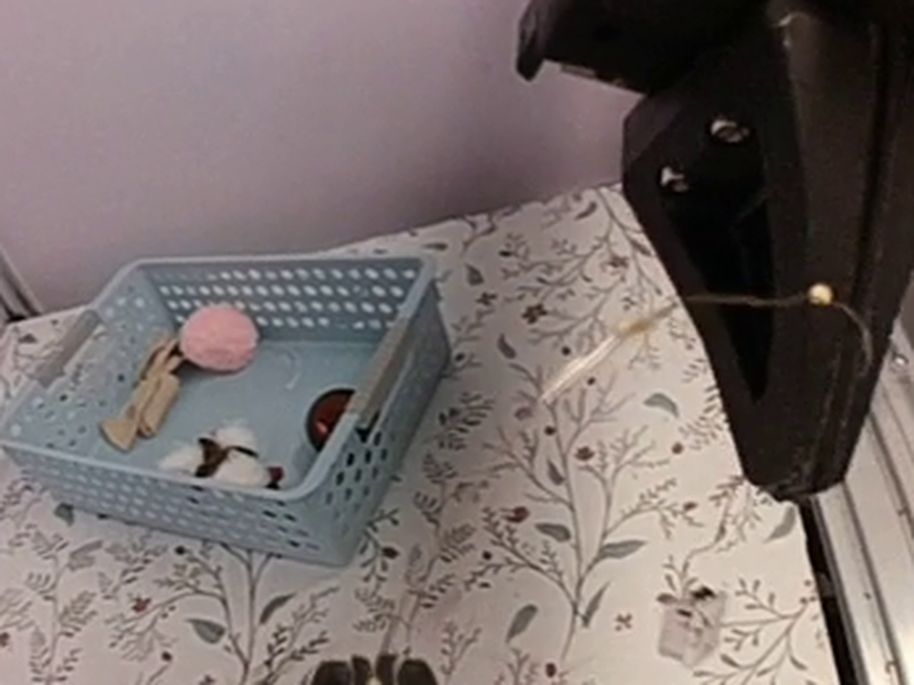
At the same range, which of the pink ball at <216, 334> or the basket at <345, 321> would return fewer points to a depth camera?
The pink ball.
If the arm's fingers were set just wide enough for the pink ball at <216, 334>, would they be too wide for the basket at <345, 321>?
No.
